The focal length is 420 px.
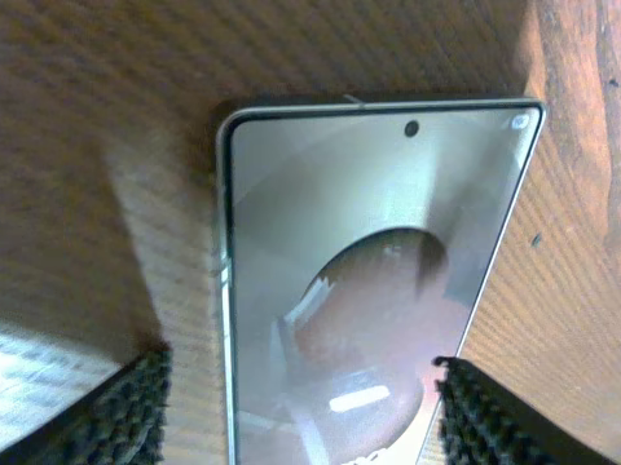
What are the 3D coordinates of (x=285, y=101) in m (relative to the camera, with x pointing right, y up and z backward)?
(-0.005, 0.024, -0.076)

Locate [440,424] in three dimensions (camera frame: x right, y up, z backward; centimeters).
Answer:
(5.8, -8.5, -18.5)

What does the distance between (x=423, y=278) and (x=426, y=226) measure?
0.059 ft

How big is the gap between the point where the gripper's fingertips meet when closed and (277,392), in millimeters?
23

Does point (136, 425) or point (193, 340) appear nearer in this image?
point (136, 425)

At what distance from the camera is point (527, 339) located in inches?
7.38

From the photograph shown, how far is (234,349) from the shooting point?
0.10 metres

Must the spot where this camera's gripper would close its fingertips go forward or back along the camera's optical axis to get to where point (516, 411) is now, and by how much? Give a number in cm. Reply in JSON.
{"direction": "back", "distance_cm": 2.6}

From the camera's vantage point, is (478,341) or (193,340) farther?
(478,341)

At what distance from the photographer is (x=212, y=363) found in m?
0.11

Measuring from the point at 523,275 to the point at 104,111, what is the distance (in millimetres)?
148

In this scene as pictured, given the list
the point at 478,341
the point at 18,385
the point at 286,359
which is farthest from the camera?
the point at 478,341

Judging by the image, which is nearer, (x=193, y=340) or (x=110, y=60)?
(x=110, y=60)

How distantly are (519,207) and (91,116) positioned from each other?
0.12 m

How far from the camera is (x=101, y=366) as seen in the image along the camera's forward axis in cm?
9.2

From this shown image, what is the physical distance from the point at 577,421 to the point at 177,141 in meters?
0.35

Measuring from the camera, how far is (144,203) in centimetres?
7.9

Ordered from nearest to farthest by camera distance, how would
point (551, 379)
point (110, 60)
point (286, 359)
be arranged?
point (110, 60)
point (286, 359)
point (551, 379)

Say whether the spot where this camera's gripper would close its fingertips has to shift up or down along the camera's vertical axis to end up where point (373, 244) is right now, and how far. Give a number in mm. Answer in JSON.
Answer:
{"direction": "up", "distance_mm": 31}

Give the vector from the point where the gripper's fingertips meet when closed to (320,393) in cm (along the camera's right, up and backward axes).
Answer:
(0.3, -1.3, -2.7)

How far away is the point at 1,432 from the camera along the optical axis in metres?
0.09

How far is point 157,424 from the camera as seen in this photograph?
0.287 feet

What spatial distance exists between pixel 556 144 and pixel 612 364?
221 mm

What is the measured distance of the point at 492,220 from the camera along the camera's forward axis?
4.45 inches

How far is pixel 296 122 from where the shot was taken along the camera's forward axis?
0.07 meters

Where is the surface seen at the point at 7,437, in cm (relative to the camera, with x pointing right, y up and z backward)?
(-6.6, -4.4, -9.1)
